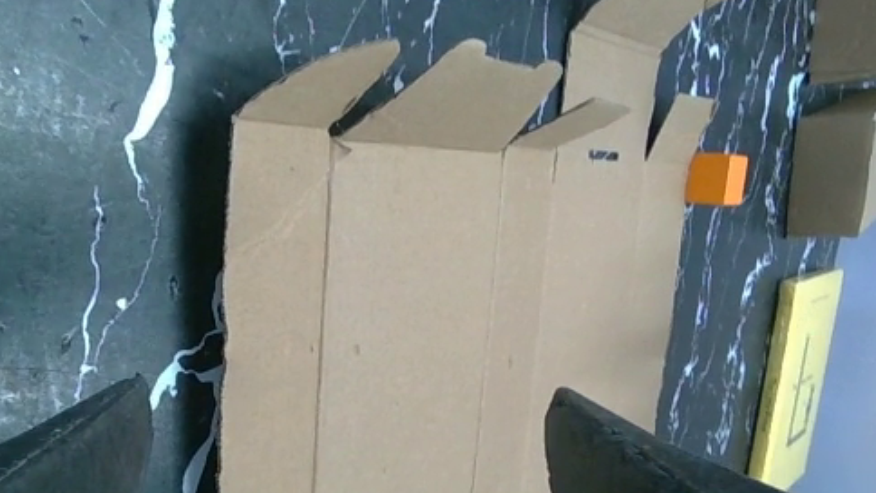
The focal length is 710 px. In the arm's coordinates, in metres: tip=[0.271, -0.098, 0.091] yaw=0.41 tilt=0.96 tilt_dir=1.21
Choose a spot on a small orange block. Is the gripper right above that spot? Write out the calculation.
Small orange block: pixel (717, 178)
Going straight down, the gripper lands at: (154, 330)
Gap right in the image ~ 0.341 m
Gap up in the image ~ 0.032 m
Image right, in the arm's axes = (cos(yaw), sin(yaw)) = (cos(0.41), sin(0.41)) = (0.917, 0.399)
Image up, in the arm's axes = (-sin(yaw), cos(yaw)) = (-0.399, 0.917)
Move = gap right * image right + gap up * image up = 0.341 * (0.917, 0.399) + 0.032 * (-0.399, 0.917) = (0.300, 0.165) m
Goal = tip + move = (0.271, -0.098) + (0.300, 0.165) = (0.571, 0.067) m
Length of the move = sqrt(0.300**2 + 0.165**2) = 0.342 m
Lined up (within 0.02 m)? 0.342 >= 0.02, so no
